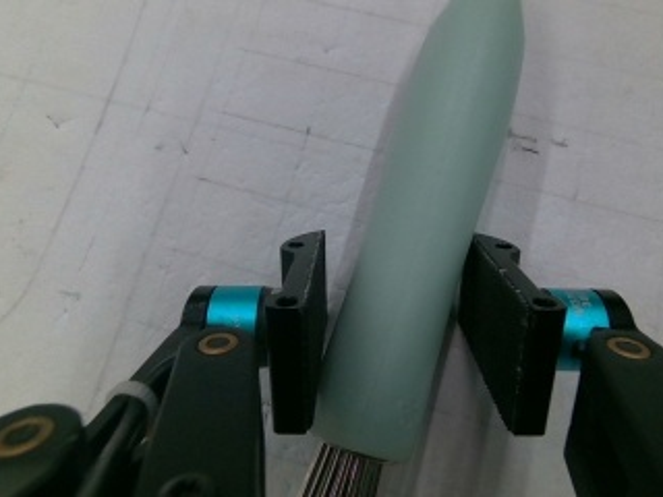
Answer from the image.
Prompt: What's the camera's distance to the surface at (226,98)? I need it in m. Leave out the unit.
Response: 0.121

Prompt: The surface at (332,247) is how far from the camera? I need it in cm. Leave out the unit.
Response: 11.1

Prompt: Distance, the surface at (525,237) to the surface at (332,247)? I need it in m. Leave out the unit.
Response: 0.048

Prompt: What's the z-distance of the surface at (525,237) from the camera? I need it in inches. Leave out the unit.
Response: 4.3

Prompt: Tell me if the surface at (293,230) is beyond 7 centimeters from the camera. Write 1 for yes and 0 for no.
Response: 1

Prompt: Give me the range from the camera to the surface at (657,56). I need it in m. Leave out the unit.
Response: 0.116

